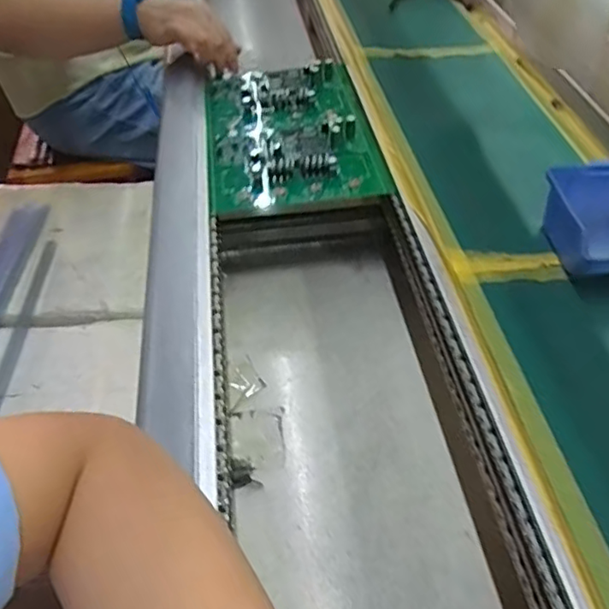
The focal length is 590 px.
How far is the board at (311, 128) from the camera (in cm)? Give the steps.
Opposite edges: (209, 185), (394, 185)
Actual size: about 18.8 cm
Size in the image = 394 - 209 = 185 px
Depth = focal length * actual size / size in the image = 590 * 18.8 / 185 = 60.0 cm
